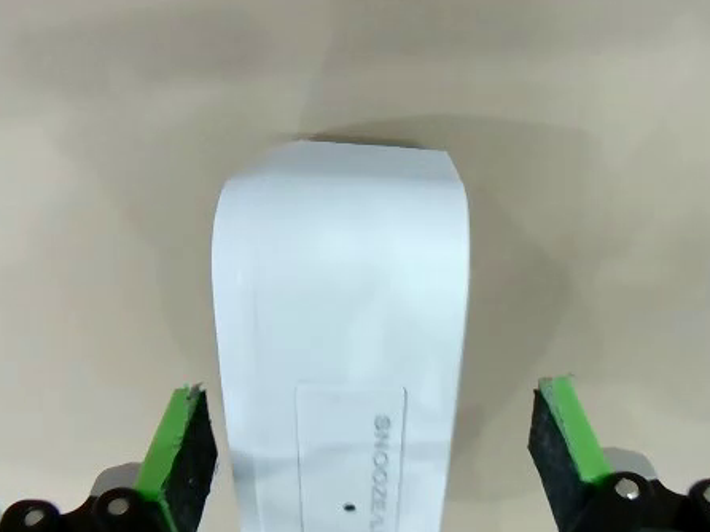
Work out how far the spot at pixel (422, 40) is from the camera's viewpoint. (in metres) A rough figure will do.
~0.15 m
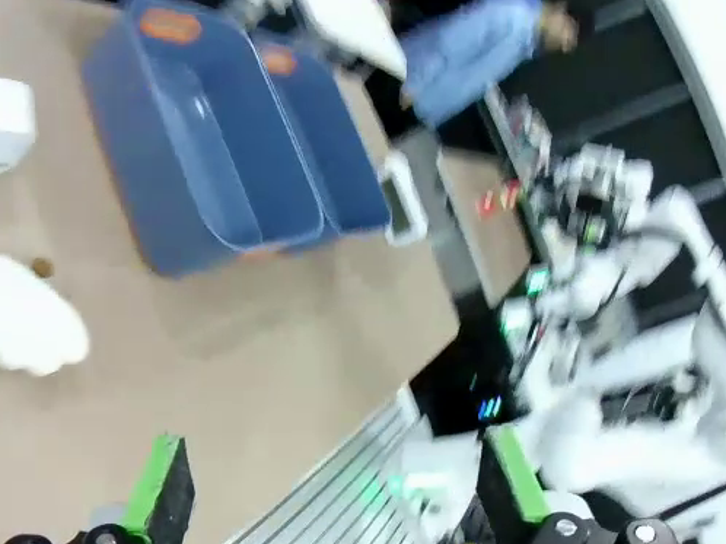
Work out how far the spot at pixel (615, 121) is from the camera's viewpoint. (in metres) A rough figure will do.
~3.06 m
